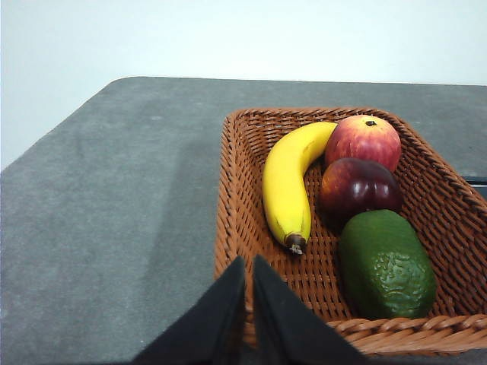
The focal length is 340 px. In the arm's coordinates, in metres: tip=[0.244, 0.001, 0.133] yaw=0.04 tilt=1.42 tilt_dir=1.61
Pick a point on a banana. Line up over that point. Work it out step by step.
Banana: at (288, 183)
Spot straight below the gripper: below the image
Gap right in the image ≈ 0.032 m
Gap up in the image ≈ 0.160 m
Image right, in the arm's axes = (cos(yaw), sin(yaw)) = (cos(0.04), sin(0.04)) = (0.999, 0.040)
Image up, in the arm's axes = (-sin(yaw), cos(yaw)) = (-0.040, 0.999)
Move = gap right × image right + gap up × image up = 0.032 × (0.999, 0.040) + 0.160 × (-0.040, 0.999) = (0.026, 0.161) m
Target = tip + move = (0.244, 0.001) + (0.026, 0.161) = (0.270, 0.162) m
Distance to move = √(0.026² + 0.161²) = 0.163 m
Lined up before moving (within 0.02 m)? 0.163 ≥ 0.02, so no
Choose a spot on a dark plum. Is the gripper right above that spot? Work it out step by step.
Dark plum: at (358, 186)
Spot straight below the gripper: below the image
Gap right in the image ≈ 0.084 m
Gap up in the image ≈ 0.140 m
Image right, in the arm's axes = (cos(yaw), sin(yaw)) = (cos(0.04), sin(0.04)) = (0.999, 0.040)
Image up, in the arm's axes = (-sin(yaw), cos(yaw)) = (-0.040, 0.999)
Move = gap right × image right + gap up × image up = 0.084 × (0.999, 0.040) + 0.140 × (-0.040, 0.999) = (0.078, 0.143) m
Target = tip + move = (0.244, 0.001) + (0.078, 0.143) = (0.322, 0.144) m
Distance to move = √(0.078² + 0.143²) = 0.163 m
Lined up (within 0.02 m)? 0.163 ≥ 0.02, so no
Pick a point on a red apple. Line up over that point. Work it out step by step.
Red apple: at (365, 140)
Spot straight below the gripper: below the image
Gap right in the image ≈ 0.105 m
Gap up in the image ≈ 0.199 m
Image right, in the arm's axes = (cos(yaw), sin(yaw)) = (cos(0.04), sin(0.04)) = (0.999, 0.040)
Image up, in the arm's axes = (-sin(yaw), cos(yaw)) = (-0.040, 0.999)
Move = gap right × image right + gap up × image up = 0.105 × (0.999, 0.040) + 0.199 × (-0.040, 0.999) = (0.097, 0.203) m
Target = tip + move = (0.244, 0.001) + (0.097, 0.203) = (0.341, 0.204) m
Distance to move = √(0.097² + 0.203²) = 0.225 m
Lined up before moving (within 0.02 m)? 0.225 ≥ 0.02, so no
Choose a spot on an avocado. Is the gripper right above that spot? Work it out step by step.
Avocado: at (387, 265)
Spot straight below the gripper: below the image
Gap right in the image ≈ 0.082 m
Gap up in the image ≈ 0.064 m
Image right, in the arm's axes = (cos(yaw), sin(yaw)) = (cos(0.04), sin(0.04)) = (0.999, 0.040)
Image up, in the arm's axes = (-sin(yaw), cos(yaw)) = (-0.040, 0.999)
Move = gap right × image right + gap up × image up = 0.082 × (0.999, 0.040) + 0.064 × (-0.040, 0.999) = (0.079, 0.067) m
Target = tip + move = (0.244, 0.001) + (0.079, 0.067) = (0.323, 0.068) m
Distance to move = √(0.079² + 0.067²) = 0.104 m
Lined up (within 0.02 m)? 0.104 ≥ 0.02, so no
